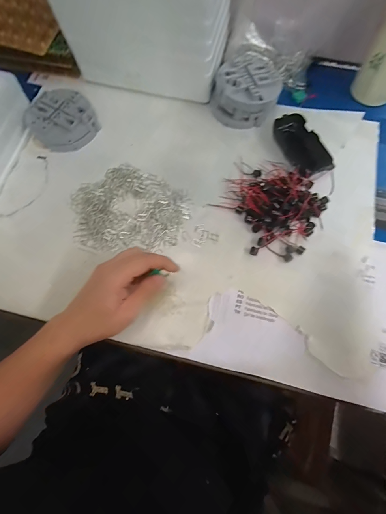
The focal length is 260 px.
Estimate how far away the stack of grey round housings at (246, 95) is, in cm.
42.9
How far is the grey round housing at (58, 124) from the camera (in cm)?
42.8
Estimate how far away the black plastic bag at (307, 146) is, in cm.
41.3
